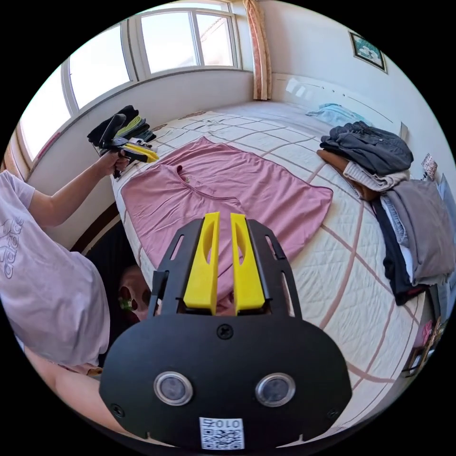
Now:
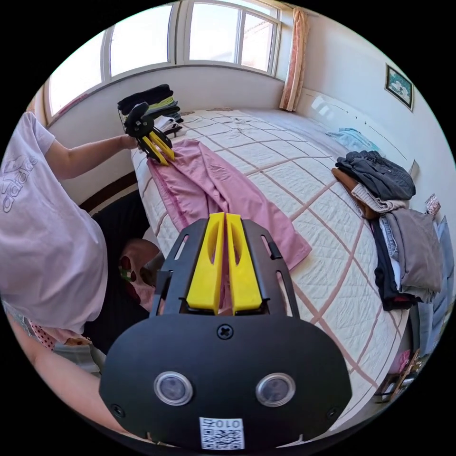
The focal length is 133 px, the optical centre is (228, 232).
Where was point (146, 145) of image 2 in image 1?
moved
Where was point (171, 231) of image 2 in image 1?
[148, 264]
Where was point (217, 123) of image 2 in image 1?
[188, 130]
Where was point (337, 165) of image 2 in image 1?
[322, 145]
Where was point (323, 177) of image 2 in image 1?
[309, 163]
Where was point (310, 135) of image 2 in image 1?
[289, 119]
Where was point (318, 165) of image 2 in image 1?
[302, 150]
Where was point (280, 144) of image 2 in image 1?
[256, 137]
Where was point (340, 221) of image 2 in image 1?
[335, 211]
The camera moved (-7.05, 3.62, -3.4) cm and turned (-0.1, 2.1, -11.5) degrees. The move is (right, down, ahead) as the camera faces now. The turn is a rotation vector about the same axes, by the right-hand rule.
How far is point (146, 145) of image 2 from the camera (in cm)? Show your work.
Match in image 1: it moved, so can't triangulate
Estimated depth ≈ 31.7 cm
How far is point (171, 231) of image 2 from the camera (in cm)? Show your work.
Match in image 1: (148, 264)
Lens distortion: too large to triangulate
Estimated depth ≈ 30.6 cm
